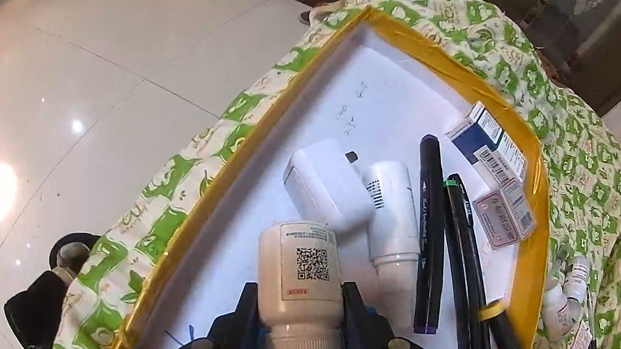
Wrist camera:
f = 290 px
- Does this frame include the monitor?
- no
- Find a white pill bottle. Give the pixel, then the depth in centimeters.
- x=300, y=270, 9.9cm
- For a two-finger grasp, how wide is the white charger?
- Looks like 3.8cm.
